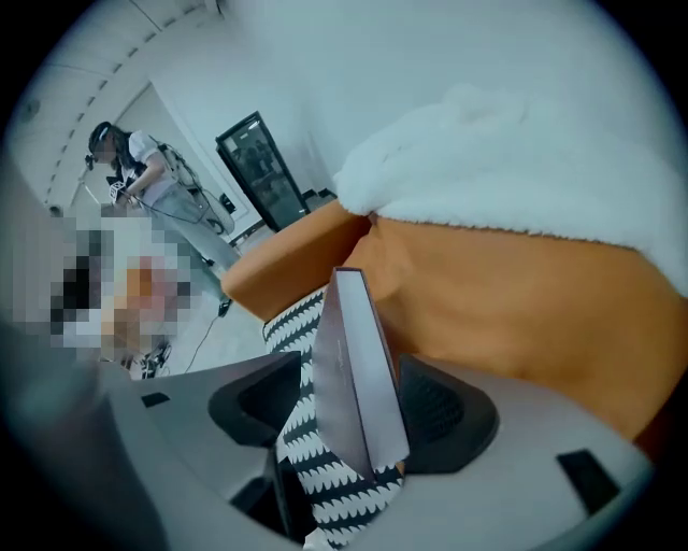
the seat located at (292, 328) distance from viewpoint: 39.1 cm
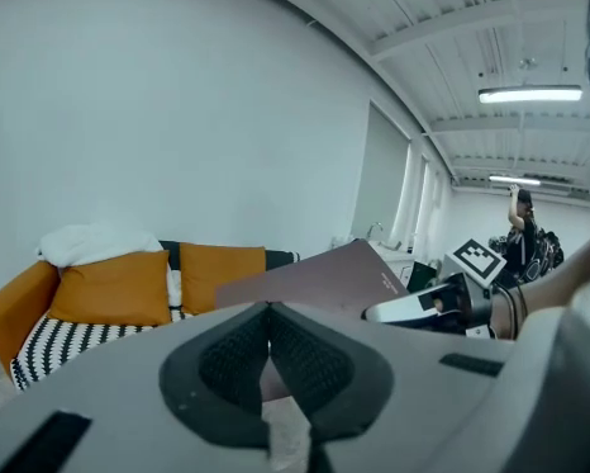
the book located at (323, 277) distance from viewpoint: 25.7 cm
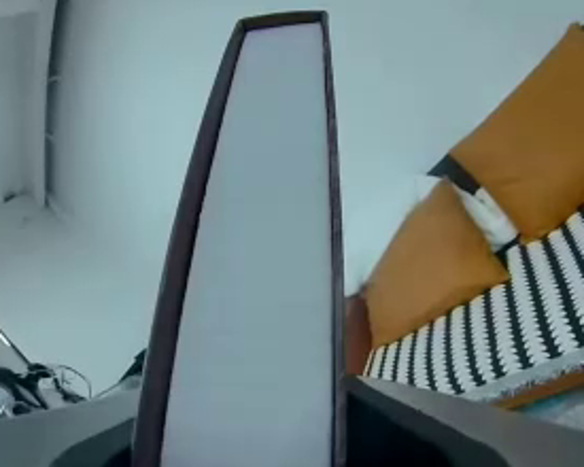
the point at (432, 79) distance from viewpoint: 95.6 cm
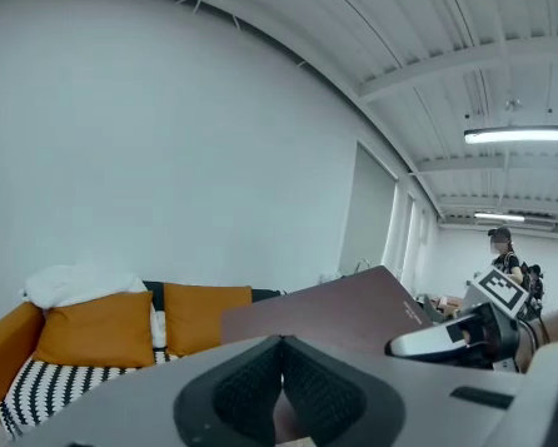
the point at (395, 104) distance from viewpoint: 197.5 cm
